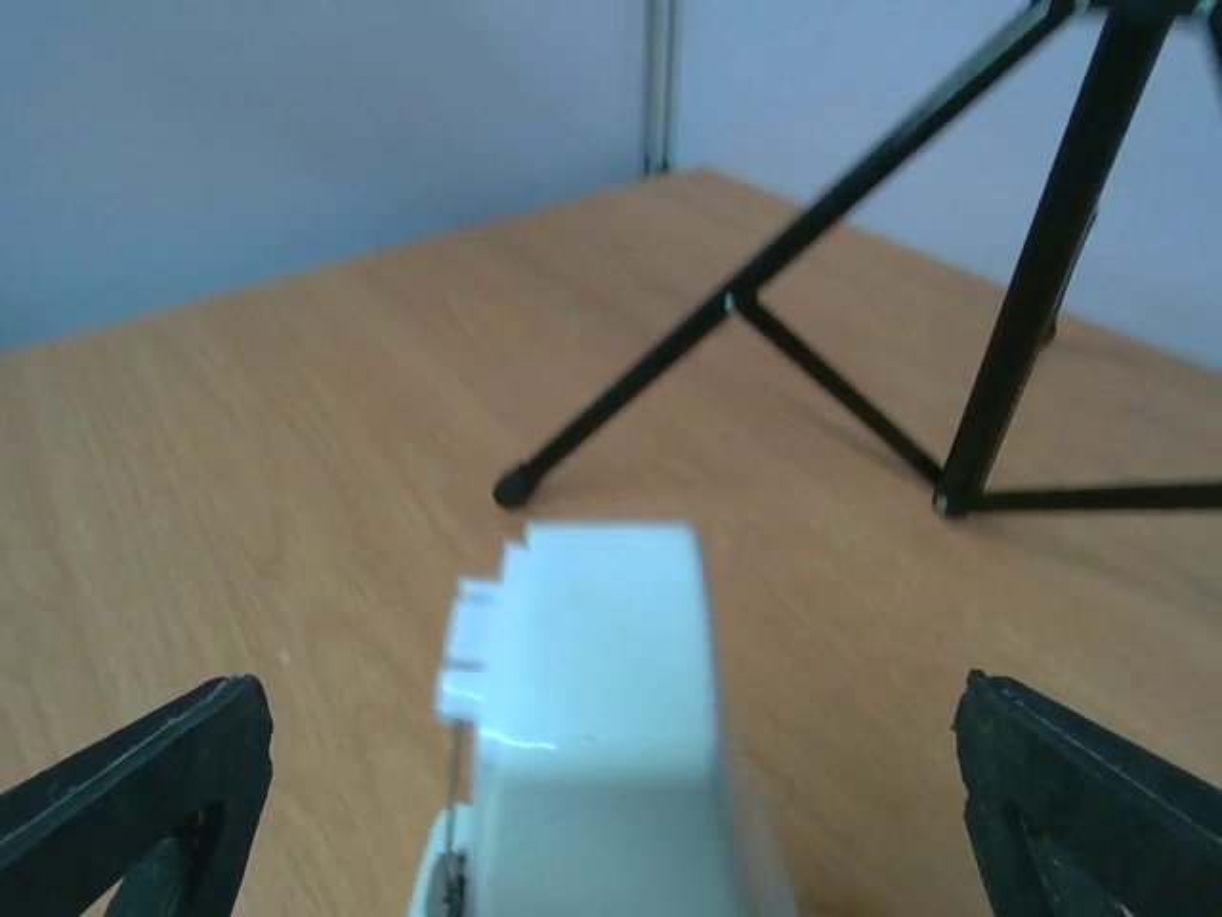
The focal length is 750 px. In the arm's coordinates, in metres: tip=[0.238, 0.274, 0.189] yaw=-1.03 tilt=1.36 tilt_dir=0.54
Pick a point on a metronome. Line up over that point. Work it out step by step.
Metronome: at (596, 707)
Spot straight below the gripper: (610, 719)
Offset right in the image: about -0.002 m
Offset up in the image: about -0.006 m
Image right, in the arm's axes = (cos(yaw), sin(yaw)) = (cos(-1.03), sin(-1.03)) = (0.515, -0.857)
Image up, in the arm's axes = (-sin(yaw), cos(yaw)) = (0.857, 0.515)
Move = offset right * image right + offset up * image up = -0.002 * (0.515, -0.857) + (-0.006) * (0.857, 0.515) = (-0.006, -0.001) m
New position = tip + move = (0.238, 0.274) + (-0.006, -0.001) = (0.232, 0.273) m
Length of the move = sqrt((-0.006)^2 + (-0.001)^2) = 0.006 m
Already lined up (within 0.02 m)? 0.006 < 0.02, so yes
